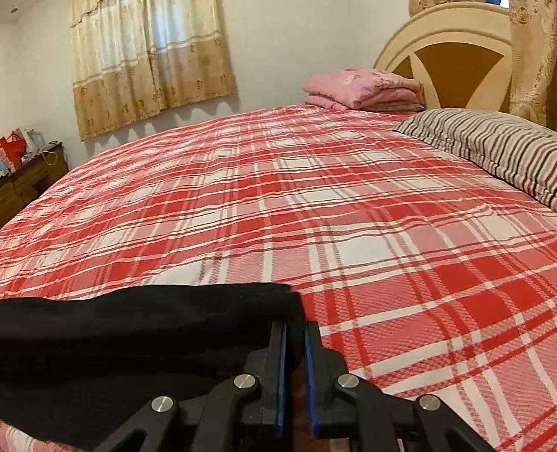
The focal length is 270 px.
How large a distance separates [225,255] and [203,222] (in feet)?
0.43

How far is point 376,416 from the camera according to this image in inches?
2.05

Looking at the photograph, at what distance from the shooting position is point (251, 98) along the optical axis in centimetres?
209.4

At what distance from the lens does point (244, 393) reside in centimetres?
6.5

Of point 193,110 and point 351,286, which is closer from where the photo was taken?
point 351,286

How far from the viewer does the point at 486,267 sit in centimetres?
15.9

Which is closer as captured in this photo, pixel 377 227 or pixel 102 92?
pixel 377 227

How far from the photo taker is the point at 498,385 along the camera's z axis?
7.7 centimetres

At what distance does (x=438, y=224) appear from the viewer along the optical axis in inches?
9.19

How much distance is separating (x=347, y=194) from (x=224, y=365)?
0.29 meters

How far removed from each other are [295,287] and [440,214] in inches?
7.47

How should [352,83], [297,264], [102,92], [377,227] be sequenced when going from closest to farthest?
[297,264], [377,227], [352,83], [102,92]

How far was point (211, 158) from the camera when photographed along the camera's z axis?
2.055ft

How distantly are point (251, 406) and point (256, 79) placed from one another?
234.7 cm

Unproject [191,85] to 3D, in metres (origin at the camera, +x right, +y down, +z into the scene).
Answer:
(-0.728, -1.192, 1.927)

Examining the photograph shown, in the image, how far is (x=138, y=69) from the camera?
5.732 feet

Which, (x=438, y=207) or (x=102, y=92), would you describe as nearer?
(x=438, y=207)

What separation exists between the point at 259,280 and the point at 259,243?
0.171ft

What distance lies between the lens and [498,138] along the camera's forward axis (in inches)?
14.94

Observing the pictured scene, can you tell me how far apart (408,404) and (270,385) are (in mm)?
42

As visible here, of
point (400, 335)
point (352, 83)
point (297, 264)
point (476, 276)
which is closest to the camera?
point (400, 335)

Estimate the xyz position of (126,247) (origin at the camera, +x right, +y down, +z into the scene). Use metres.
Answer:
(-0.214, 0.024, 0.329)

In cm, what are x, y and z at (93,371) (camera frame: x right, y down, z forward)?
(-12.8, 9.2, 12.7)
